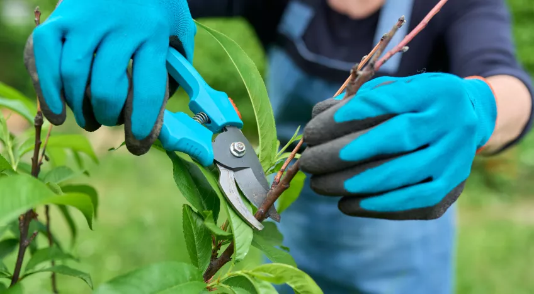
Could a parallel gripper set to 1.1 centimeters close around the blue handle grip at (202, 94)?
Nope.
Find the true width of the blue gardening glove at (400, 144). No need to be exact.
Around 11 centimeters.
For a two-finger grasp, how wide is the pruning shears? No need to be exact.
Around 6 centimeters.
